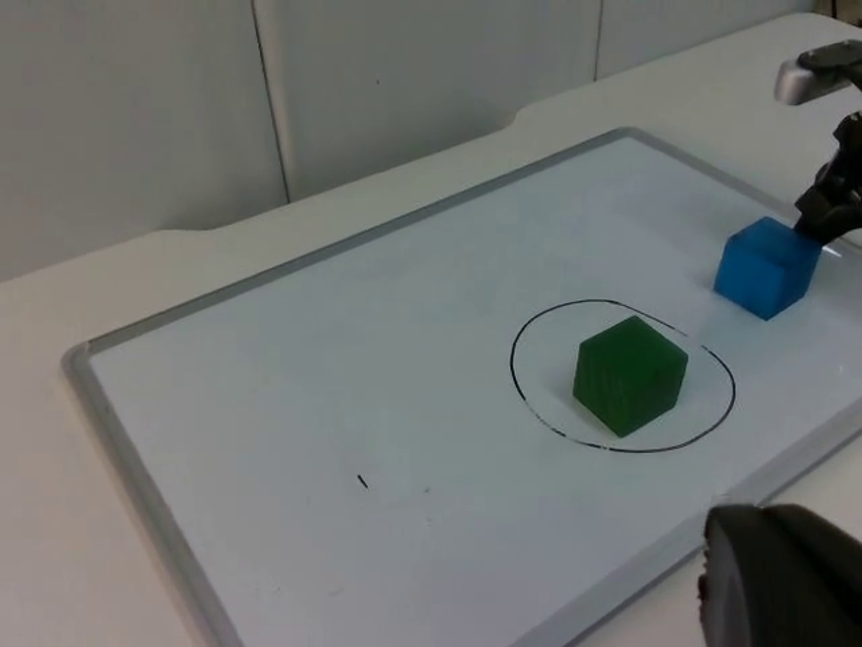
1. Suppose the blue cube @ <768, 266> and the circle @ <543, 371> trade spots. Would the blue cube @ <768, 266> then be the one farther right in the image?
no
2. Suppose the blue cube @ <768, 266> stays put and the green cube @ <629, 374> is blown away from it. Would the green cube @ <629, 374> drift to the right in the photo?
no
